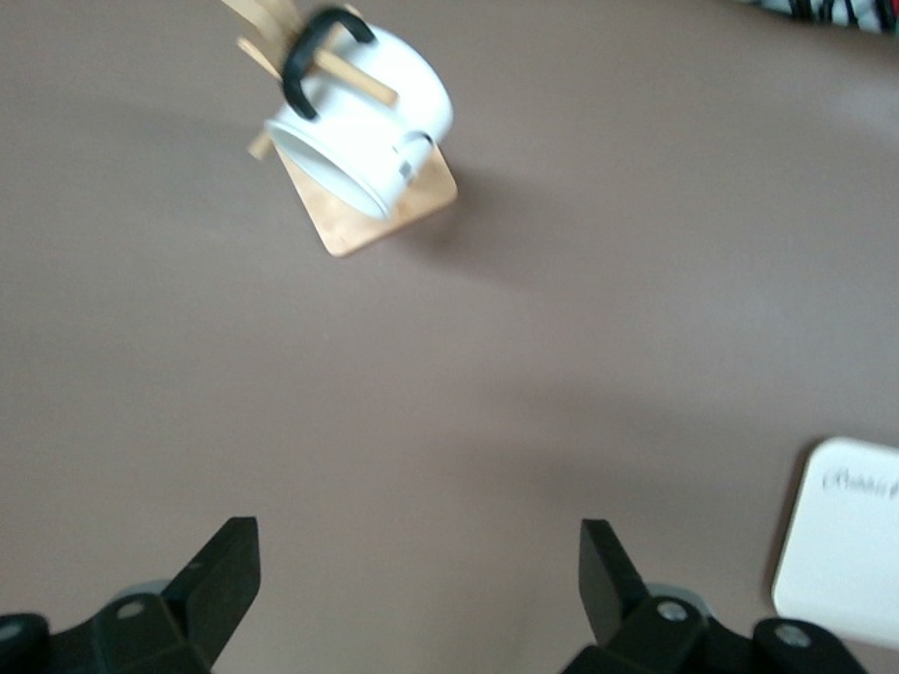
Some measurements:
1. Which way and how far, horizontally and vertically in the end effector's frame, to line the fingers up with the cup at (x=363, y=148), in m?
left: 0.044m; up: 0.164m
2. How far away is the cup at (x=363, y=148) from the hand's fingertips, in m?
approx 0.243m
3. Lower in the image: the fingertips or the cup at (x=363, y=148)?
the fingertips
